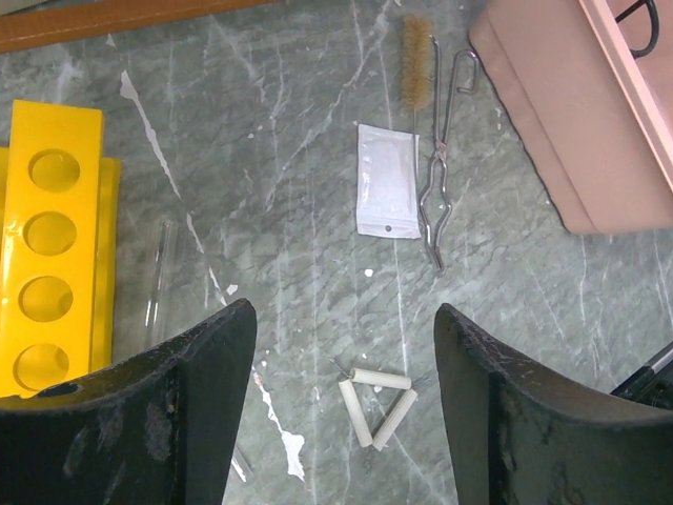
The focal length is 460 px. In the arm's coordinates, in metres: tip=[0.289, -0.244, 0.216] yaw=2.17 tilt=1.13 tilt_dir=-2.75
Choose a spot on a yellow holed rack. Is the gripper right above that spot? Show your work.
Yellow holed rack: at (37, 302)
Going straight down, the gripper lands at: (240, 328)
Offset right in the picture ≈ -0.111 m
Offset up in the picture ≈ 0.006 m
Picture right, in the arm's axes = (cos(yaw), sin(yaw)) = (cos(2.17), sin(2.17)) = (-0.564, 0.826)
Picture up, in the arm's axes = (-sin(yaw), cos(yaw)) = (-0.826, -0.564)
Move = offset right × picture right + offset up × picture up = -0.111 × (-0.564, 0.826) + 0.006 × (-0.826, -0.564) = (0.058, -0.095) m
Target = tip + move = (0.289, -0.244) + (0.058, -0.095) = (0.347, -0.339) m
Length of the move = √(0.058² + (-0.095)²) = 0.111 m
Lined up (within 0.02 m)? 0.111 ≥ 0.02, so no
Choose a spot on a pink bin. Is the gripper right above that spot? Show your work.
Pink bin: at (666, 144)
Going straight down, the gripper lands at: (240, 328)
Offset right in the picture ≈ 0.277 m
Offset up in the picture ≈ 0.138 m
Picture right, in the arm's axes = (cos(yaw), sin(yaw)) = (cos(2.17), sin(2.17)) = (-0.564, 0.826)
Picture up, in the arm's axes = (-sin(yaw), cos(yaw)) = (-0.826, -0.564)
Move = offset right × picture right + offset up × picture up = 0.277 × (-0.564, 0.826) + 0.138 × (-0.826, -0.564) = (-0.270, 0.151) m
Target = tip + move = (0.289, -0.244) + (-0.270, 0.151) = (0.019, -0.093) m
Length of the move = √((-0.270)² + 0.151²) = 0.309 m
Lined up (within 0.02 m)? 0.309 ≥ 0.02, so no
